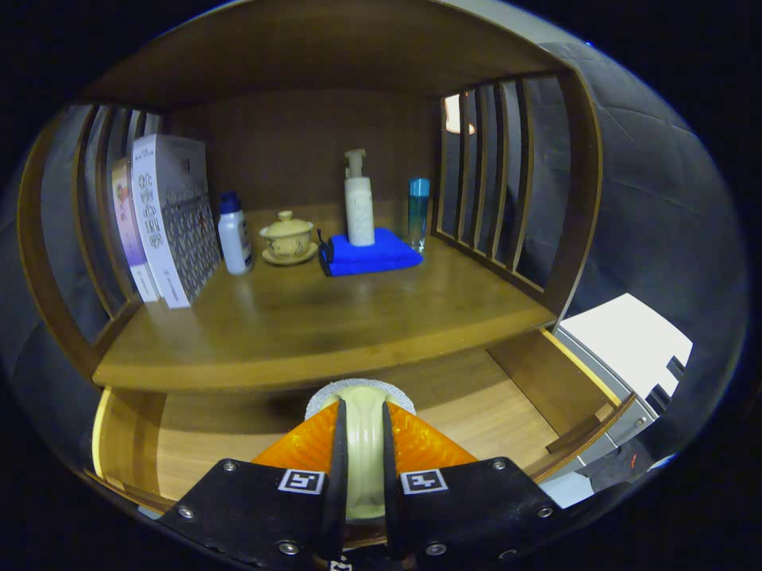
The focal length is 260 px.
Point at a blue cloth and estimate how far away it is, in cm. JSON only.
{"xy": [347, 258], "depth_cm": 34.9}
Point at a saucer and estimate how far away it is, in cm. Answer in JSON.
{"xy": [273, 260], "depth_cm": 36.6}
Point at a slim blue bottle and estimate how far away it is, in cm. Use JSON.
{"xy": [417, 183], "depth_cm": 36.6}
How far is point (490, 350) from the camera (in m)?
0.342
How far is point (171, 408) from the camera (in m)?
0.247
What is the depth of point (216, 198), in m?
0.378
